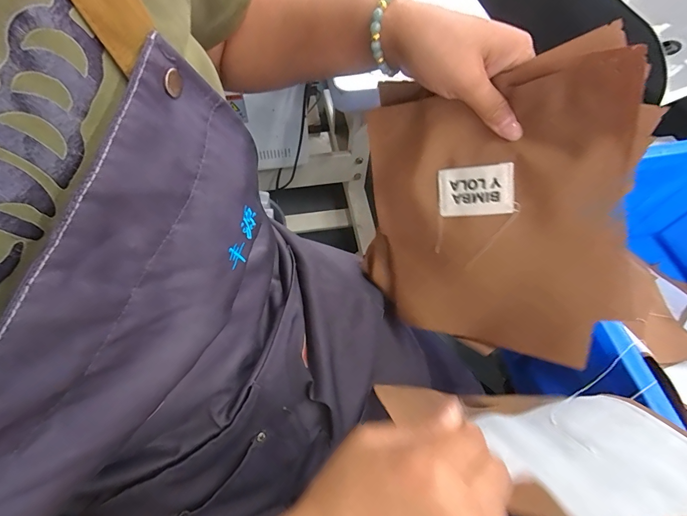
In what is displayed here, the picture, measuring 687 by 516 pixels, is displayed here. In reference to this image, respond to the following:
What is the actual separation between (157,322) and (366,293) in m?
0.262

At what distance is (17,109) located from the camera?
0.130m

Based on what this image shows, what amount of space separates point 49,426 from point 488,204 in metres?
0.323

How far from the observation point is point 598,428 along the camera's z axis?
10.79 inches

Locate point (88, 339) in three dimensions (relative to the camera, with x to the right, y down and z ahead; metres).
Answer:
(-0.113, 0.036, 0.147)

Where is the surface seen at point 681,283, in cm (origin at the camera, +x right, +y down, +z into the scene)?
(51.8, 4.1, 58.0)

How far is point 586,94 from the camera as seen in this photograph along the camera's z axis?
0.242 meters

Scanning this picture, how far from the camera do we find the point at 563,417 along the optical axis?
0.289 meters

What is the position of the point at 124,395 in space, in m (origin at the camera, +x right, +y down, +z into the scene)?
(-0.114, 0.072, 0.173)

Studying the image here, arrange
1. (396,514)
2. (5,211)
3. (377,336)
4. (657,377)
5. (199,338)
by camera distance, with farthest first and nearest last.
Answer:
(377,336) > (657,377) > (199,338) > (396,514) > (5,211)

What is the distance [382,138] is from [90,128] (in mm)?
238

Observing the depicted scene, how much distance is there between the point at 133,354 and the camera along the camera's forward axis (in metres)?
0.172

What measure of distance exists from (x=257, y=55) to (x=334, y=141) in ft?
3.651

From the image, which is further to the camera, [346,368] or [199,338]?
[346,368]

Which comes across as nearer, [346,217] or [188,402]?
[188,402]

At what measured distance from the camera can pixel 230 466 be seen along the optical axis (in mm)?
296

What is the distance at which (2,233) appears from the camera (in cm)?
13.0

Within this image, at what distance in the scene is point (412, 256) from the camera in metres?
0.375

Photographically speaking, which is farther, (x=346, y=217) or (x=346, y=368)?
(x=346, y=217)

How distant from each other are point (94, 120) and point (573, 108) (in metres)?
0.282

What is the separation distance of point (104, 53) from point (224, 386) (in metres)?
0.227

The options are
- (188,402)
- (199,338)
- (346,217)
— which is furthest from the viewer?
(346,217)

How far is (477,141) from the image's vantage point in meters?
0.302
